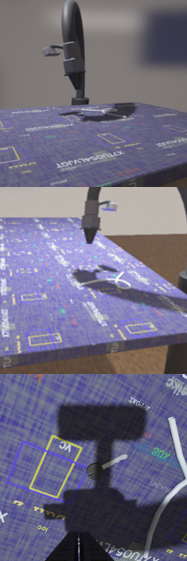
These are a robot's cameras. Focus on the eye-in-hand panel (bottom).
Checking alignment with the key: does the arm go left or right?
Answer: Right
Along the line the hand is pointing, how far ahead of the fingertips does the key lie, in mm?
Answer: 92 mm
